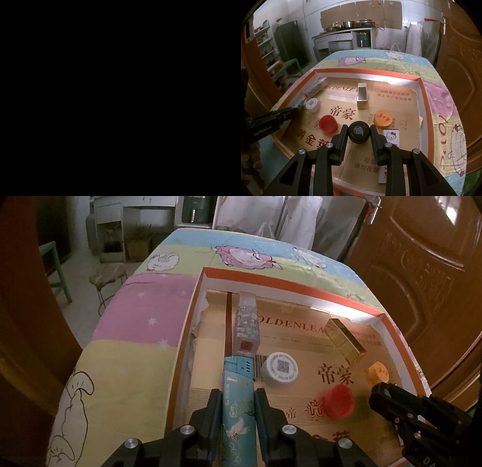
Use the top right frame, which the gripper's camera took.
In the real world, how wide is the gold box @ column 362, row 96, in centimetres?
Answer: 1.8 cm
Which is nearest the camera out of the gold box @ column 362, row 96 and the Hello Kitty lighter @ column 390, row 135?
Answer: The Hello Kitty lighter
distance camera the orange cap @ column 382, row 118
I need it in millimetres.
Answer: 136 mm
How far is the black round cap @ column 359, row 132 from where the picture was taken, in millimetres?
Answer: 113 mm
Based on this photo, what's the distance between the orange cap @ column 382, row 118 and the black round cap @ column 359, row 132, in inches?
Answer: 1.8 in
